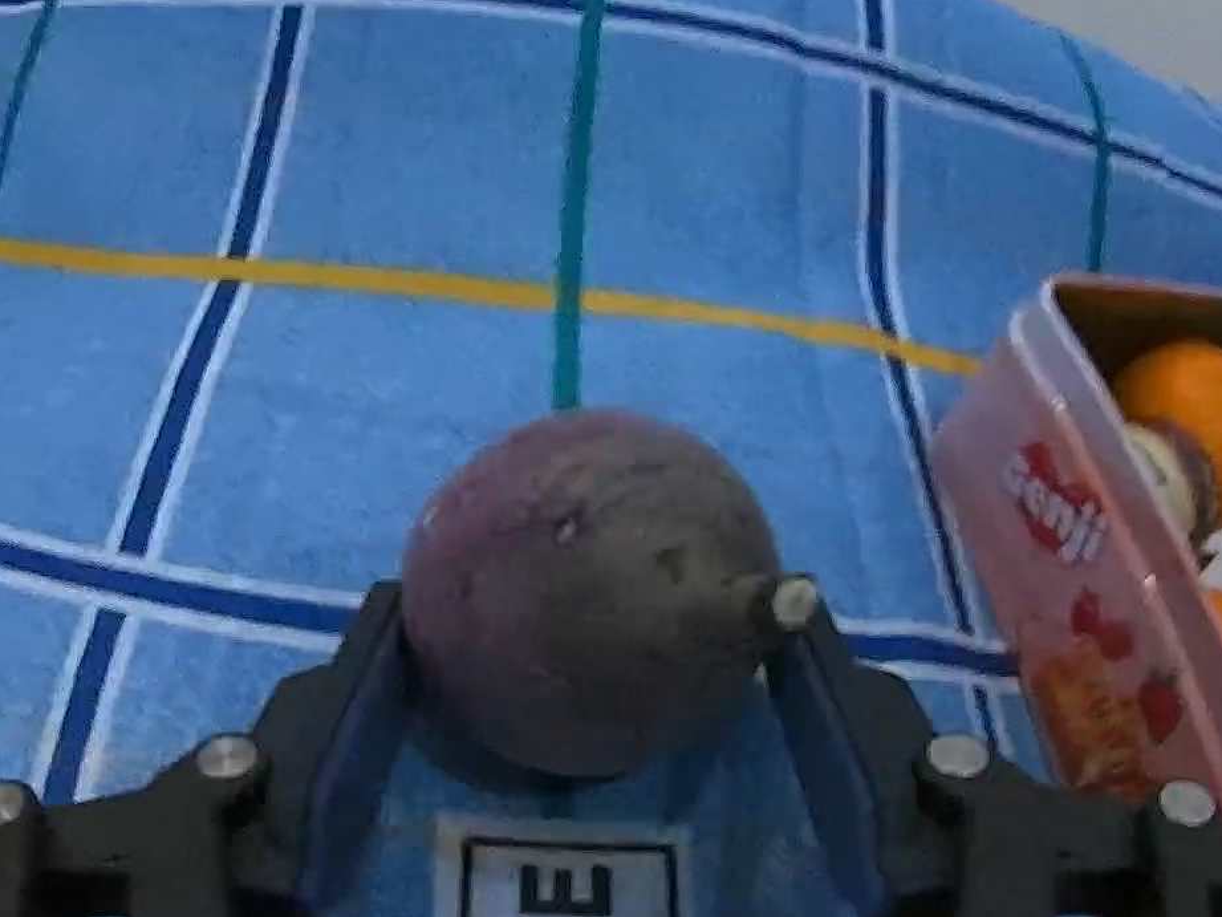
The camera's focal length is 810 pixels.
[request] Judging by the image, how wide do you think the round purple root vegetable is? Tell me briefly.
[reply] About 1.9 inches.
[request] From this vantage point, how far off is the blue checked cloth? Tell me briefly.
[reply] Approximately 5.3 inches.
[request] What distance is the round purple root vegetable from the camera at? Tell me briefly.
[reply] About 3.6 inches from the camera.
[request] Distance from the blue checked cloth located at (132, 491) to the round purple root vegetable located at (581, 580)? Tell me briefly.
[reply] The distance is about 3.7 inches.
